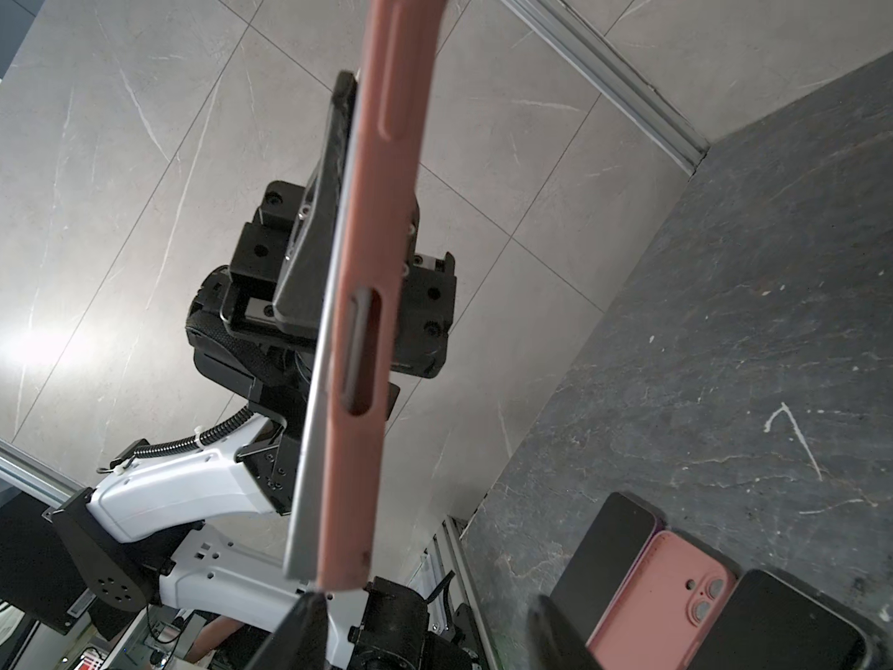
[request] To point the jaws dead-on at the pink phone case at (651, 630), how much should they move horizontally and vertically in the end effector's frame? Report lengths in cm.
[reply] 17.1 right, 21.1 down
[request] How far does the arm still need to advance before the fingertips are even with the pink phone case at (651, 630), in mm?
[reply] 132
